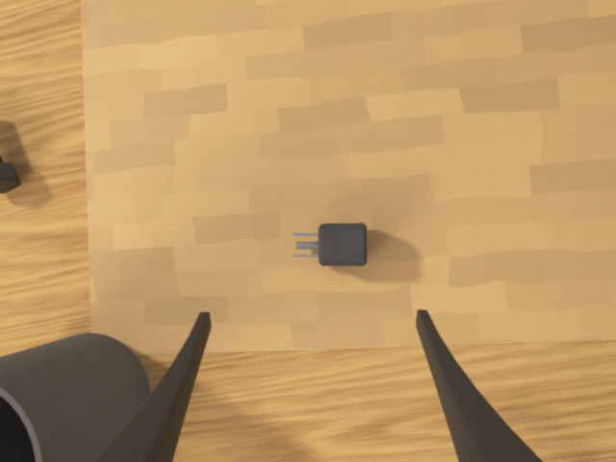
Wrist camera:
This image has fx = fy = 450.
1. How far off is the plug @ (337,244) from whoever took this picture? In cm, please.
26 cm
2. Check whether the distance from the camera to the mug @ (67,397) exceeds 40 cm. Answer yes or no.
no
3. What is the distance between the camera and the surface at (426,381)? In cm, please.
28 cm
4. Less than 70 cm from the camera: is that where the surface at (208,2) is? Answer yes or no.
yes
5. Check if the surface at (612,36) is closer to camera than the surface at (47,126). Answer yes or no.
yes
